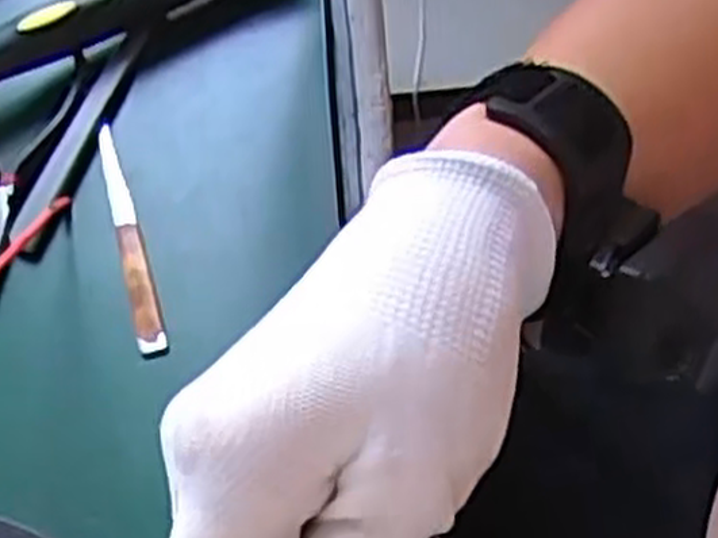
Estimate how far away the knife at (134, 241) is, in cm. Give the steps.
Edges: (103, 128), (156, 356)
Physical size across the line of sight ≈ 9.5 cm
Apparent size = √((156 − 103)² + (356 − 128)²) = 234 px
Focal length ≈ 1060 px
Distance from the camera = focal length × physical size / apparent size = 1060 × 9.5 / 234 = 43.0 cm
